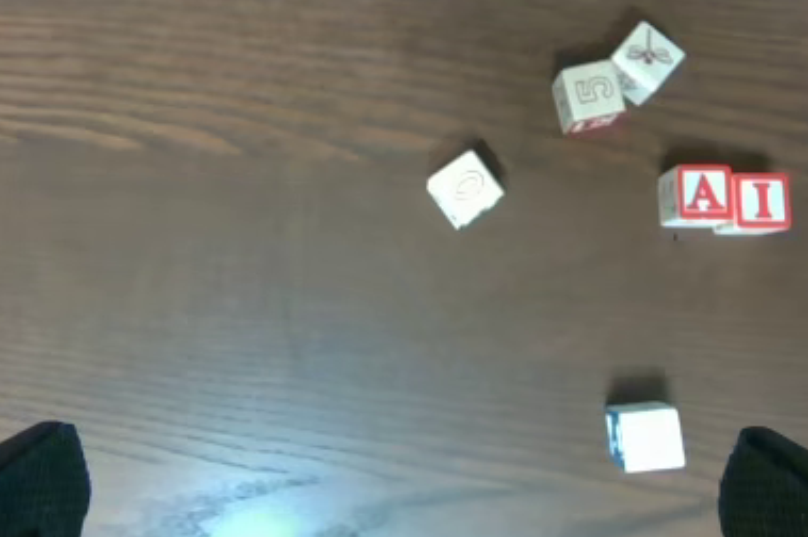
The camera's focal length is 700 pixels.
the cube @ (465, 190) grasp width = 3.3 centimetres.
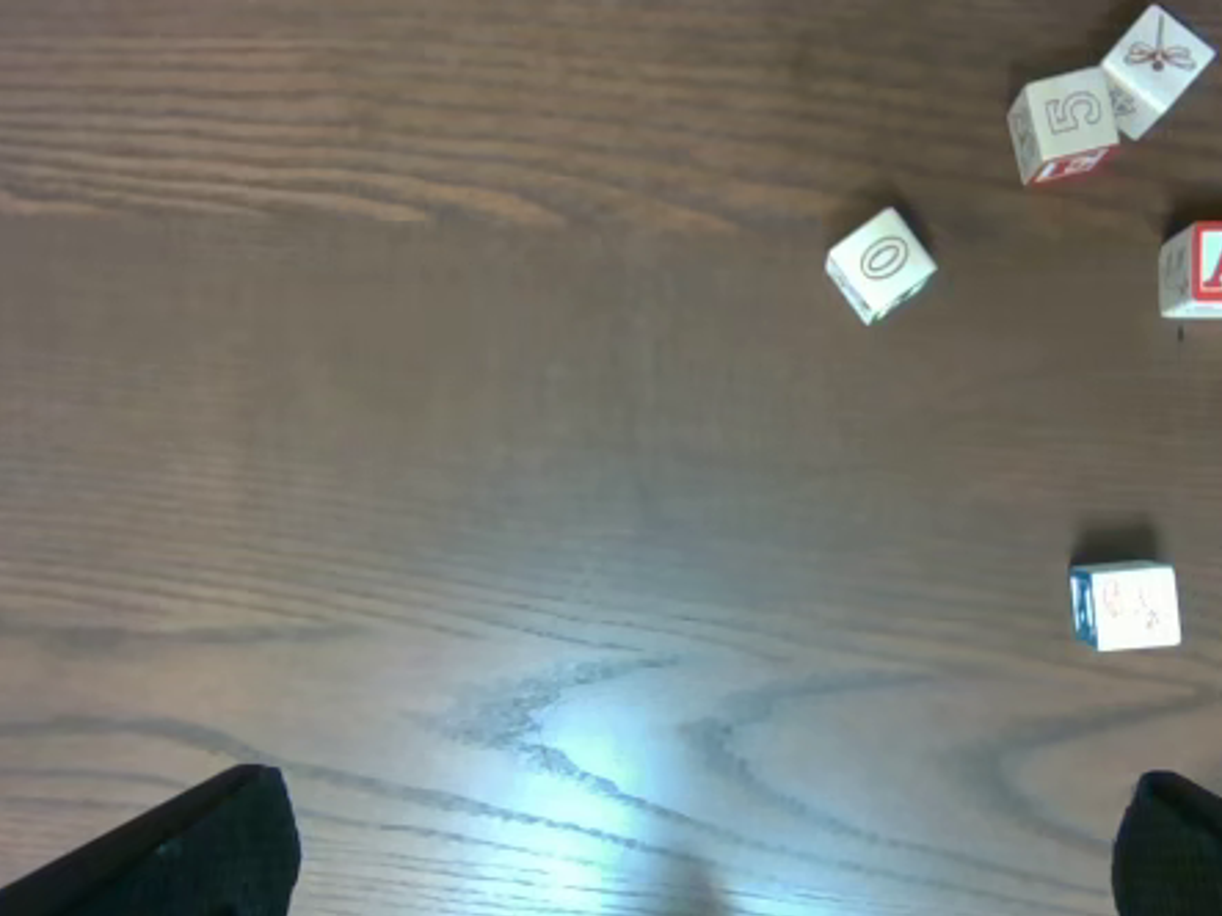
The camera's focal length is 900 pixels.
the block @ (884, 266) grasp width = 3.3 centimetres.
